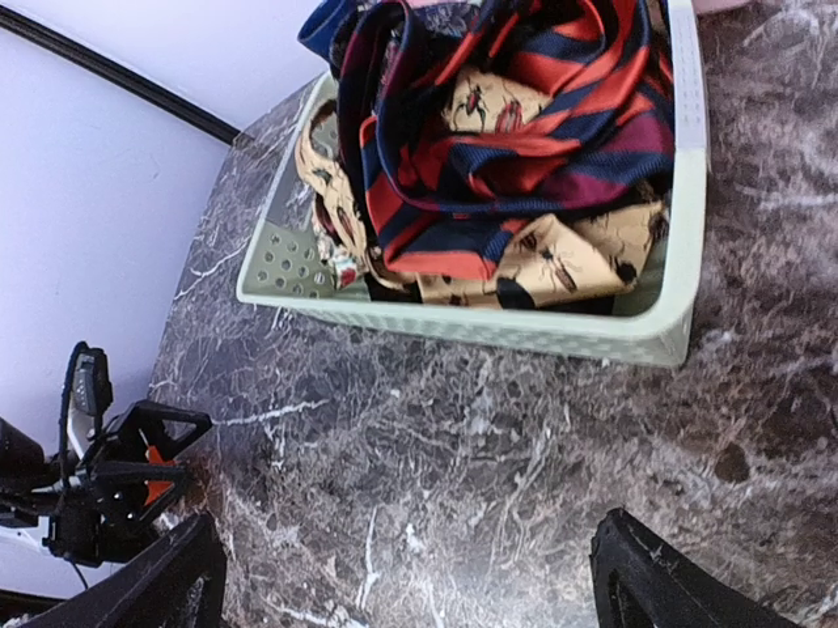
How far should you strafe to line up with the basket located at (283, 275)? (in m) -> Left 0.095 m.
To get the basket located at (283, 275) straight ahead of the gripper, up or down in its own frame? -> Down.
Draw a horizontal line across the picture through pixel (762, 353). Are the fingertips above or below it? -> Below.
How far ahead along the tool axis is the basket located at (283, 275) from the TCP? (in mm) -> 248 mm.
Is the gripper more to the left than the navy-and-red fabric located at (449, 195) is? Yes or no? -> Yes.
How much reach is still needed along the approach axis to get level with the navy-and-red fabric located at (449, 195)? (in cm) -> 15.2 cm.
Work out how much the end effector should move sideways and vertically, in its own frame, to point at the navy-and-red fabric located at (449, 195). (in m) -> Right 0.020 m / up 0.049 m.
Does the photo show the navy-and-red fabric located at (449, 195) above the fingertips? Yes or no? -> Yes.
